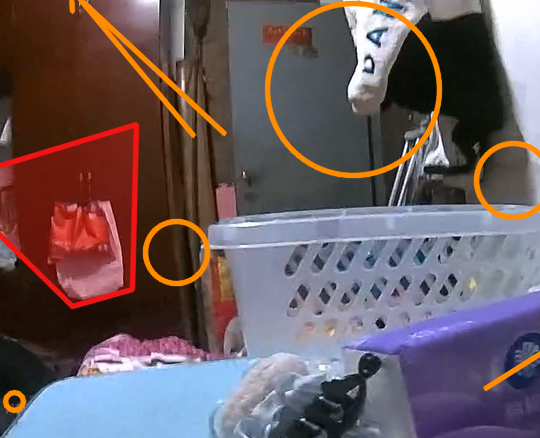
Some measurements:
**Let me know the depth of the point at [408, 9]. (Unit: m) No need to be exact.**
Roughly 1.4 metres.

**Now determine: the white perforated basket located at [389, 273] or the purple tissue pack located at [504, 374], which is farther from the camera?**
The white perforated basket.

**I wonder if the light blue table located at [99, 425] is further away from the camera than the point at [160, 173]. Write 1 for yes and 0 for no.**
0

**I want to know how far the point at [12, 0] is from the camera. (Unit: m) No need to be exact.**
Roughly 2.5 metres.

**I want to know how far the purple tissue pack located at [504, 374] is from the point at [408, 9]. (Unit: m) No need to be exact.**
Roughly 1.4 metres.

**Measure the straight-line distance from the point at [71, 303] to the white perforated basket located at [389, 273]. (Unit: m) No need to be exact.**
Roughly 2.5 metres.

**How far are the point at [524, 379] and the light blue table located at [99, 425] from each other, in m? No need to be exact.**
Roughly 0.3 metres.

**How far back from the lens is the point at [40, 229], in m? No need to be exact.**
Roughly 2.5 metres.

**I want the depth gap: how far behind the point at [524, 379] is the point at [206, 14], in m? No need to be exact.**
Roughly 2.9 metres.

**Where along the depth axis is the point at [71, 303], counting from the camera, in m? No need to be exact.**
Roughly 2.5 metres.

